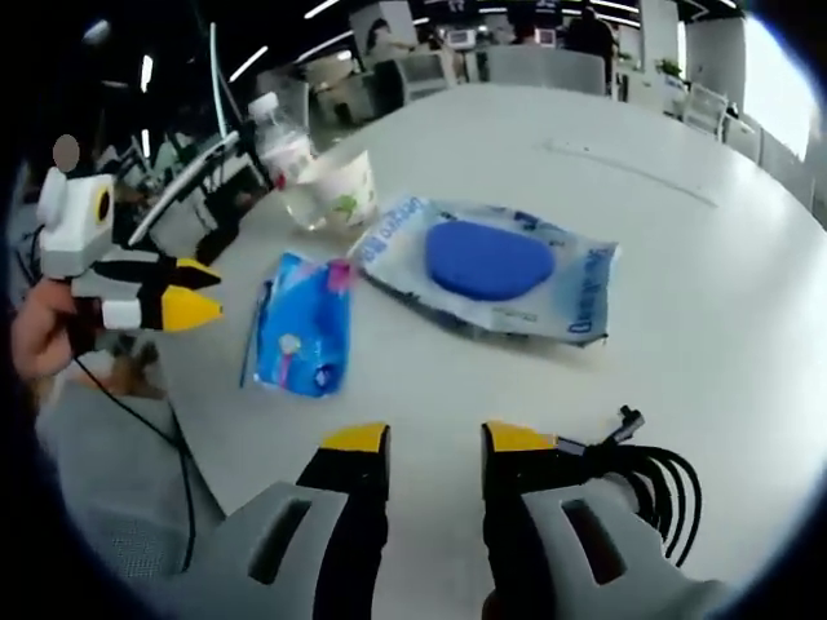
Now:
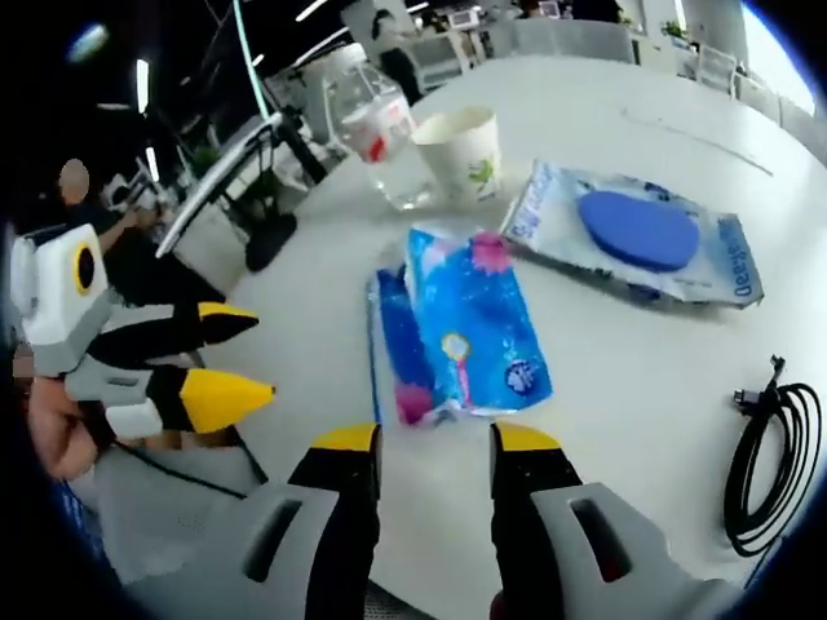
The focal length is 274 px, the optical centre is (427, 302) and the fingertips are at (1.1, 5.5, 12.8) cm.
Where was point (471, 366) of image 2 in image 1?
[294, 360]
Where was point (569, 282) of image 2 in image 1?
[396, 304]
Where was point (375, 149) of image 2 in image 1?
[279, 181]
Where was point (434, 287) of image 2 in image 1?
[289, 298]
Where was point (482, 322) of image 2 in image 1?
[313, 330]
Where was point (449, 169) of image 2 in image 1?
[320, 203]
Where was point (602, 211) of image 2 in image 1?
[446, 240]
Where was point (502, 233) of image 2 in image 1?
[349, 257]
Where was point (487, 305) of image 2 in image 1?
[321, 317]
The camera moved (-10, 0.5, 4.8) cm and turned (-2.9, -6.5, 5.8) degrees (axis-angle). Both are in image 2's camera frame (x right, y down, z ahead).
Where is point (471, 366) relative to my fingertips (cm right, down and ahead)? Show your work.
Match in image 1: (294, 360)
Lens distortion: too large to triangulate
Depth by eye ≈ 15.1 cm
Right of the camera = (x − centre x) × depth / focal length = (471 − 427) × 15.1 / 274 = 2.4 cm
Down from the camera = (y − centre y) × depth / focal length = (366 − 302) × 15.1 / 274 = 3.5 cm
Offset = (right, down, depth) − fingertips = (2.4, 3.5, 15.1) − (1.1, 5.5, 12.8) = (1.3, -2.0, 2.3) cm
Would closing now pinch that exact spot? no
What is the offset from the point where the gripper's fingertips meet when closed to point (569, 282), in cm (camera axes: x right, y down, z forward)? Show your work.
Match in image 1: (396, 304)
Lens distortion: too large to triangulate
Depth by eye ≈ 16.7 cm
Right of the camera ≈ 9.6 cm
Down from the camera ≈ -1.4 cm
Offset = (right, down, depth) − fingertips = (9.6, -1.4, 16.7) − (1.1, 5.5, 12.8) = (8.5, -6.9, 3.9) cm
Would closing now pinch that exact spot? no
